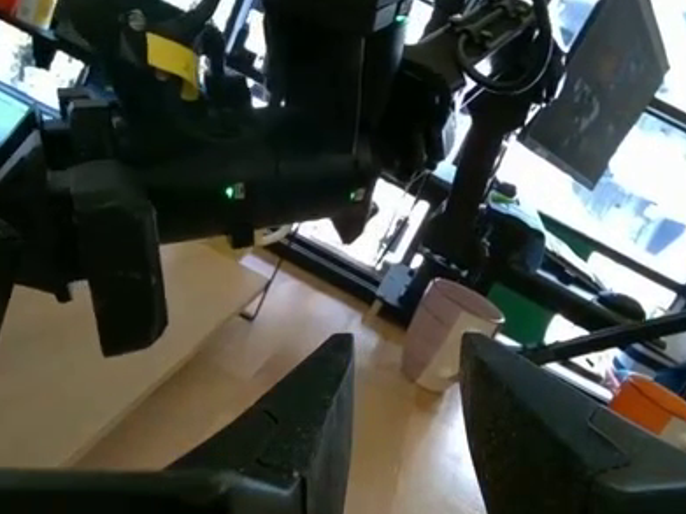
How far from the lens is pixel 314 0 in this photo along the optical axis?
20.9 cm

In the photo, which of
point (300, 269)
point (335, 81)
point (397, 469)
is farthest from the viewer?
point (300, 269)

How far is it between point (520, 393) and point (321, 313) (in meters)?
0.595

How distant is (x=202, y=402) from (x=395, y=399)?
0.213m

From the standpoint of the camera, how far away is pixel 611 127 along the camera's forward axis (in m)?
1.254

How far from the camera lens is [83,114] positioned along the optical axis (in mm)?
224

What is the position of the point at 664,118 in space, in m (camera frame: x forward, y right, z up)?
(3.042, 1.750, 0.756)

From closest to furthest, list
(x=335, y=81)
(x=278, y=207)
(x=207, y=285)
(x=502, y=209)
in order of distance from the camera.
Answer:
(x=335, y=81) < (x=278, y=207) < (x=207, y=285) < (x=502, y=209)

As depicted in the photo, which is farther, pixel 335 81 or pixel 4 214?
pixel 335 81

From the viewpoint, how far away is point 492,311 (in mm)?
611

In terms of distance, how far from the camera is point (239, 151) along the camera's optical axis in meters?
0.240

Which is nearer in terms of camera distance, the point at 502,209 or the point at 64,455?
the point at 64,455

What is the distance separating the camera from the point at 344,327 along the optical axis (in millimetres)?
663

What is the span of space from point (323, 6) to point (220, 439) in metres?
0.184

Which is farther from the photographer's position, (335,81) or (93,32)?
(335,81)

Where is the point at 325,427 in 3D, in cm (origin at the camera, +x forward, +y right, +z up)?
(6.8, -0.2, -2.0)

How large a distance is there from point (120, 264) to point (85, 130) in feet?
0.264

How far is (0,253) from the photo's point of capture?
0.464 ft

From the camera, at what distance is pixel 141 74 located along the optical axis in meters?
0.211

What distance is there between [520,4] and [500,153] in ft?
0.627

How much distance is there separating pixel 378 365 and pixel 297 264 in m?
0.225

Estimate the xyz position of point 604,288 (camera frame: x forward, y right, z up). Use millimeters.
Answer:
(1297, 604, -73)

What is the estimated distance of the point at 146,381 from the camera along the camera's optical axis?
34.2 centimetres
